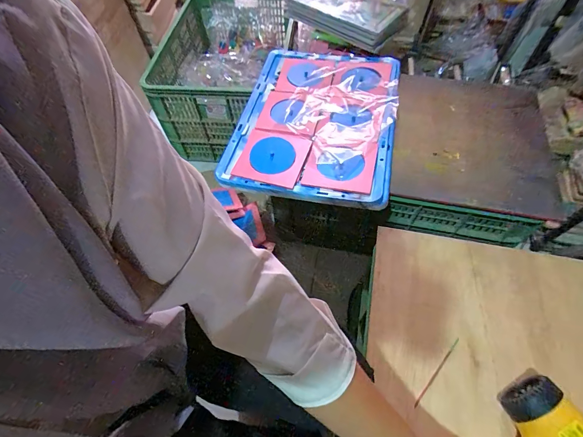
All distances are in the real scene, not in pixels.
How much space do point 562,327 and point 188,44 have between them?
1.26 meters

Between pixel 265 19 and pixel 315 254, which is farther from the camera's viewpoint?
pixel 265 19

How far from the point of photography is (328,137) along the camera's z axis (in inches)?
28.05

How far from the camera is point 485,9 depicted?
1.29 meters

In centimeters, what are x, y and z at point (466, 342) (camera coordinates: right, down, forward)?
(28.0, 19.8, 50.0)

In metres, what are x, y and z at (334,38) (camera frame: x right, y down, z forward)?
(0.119, -0.497, 0.865)

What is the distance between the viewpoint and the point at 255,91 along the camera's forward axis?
0.82m

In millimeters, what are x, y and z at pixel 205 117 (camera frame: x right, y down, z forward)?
(-261, -308, 948)

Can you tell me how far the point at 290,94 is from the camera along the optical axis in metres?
0.79

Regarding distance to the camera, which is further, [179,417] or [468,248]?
[468,248]

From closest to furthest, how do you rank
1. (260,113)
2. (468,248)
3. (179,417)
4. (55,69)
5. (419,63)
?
(55,69) < (179,417) < (468,248) < (260,113) < (419,63)

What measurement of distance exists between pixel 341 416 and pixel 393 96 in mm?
684

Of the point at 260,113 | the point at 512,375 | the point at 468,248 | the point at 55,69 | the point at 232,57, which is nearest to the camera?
the point at 55,69

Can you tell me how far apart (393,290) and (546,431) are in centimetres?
25.6

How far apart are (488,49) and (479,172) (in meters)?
0.86

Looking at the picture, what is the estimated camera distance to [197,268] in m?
0.23

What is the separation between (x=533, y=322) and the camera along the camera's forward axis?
526 millimetres

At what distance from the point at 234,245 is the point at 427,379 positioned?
401 millimetres

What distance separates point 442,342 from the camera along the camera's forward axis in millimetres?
502

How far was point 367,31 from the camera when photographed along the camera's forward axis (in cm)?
80.8

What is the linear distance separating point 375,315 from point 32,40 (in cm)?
53.4

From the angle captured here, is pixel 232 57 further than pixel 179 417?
Yes

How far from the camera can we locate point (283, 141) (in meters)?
0.70
